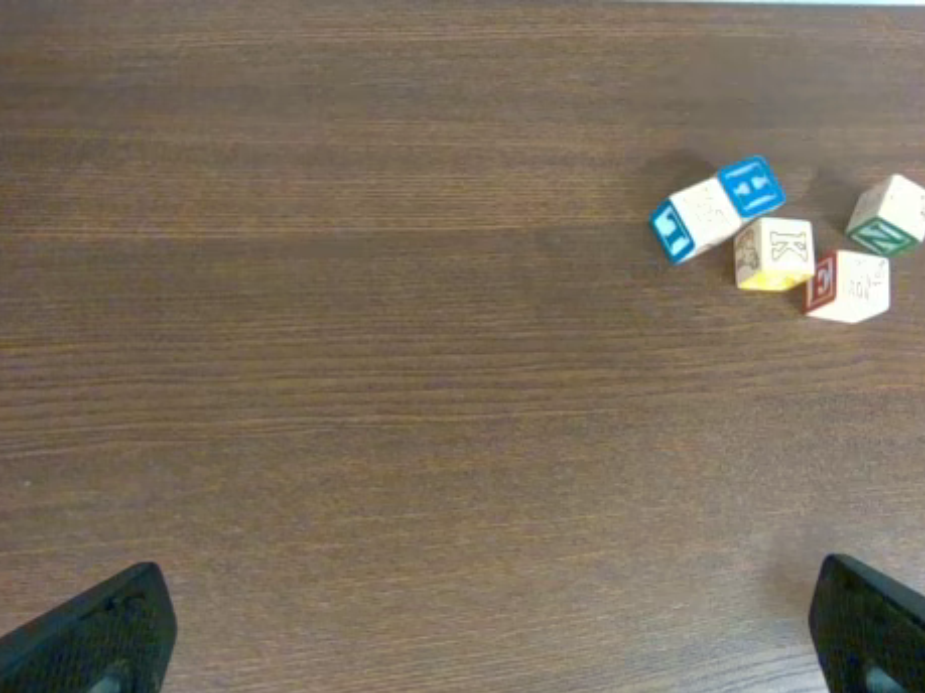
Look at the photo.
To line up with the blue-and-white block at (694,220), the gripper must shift right.
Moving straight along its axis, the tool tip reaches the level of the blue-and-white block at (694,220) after 0.27m.
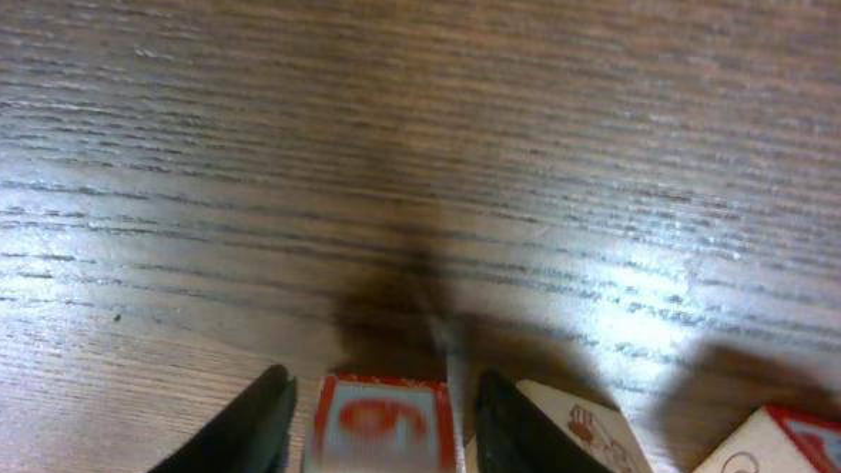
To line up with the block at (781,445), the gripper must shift right.
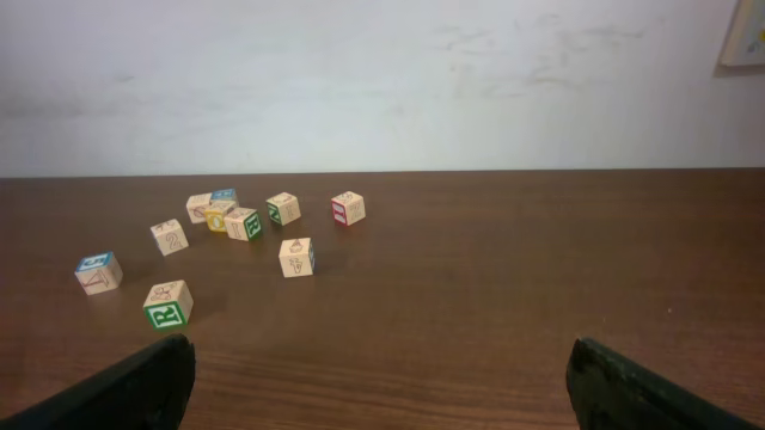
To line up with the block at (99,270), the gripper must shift left.
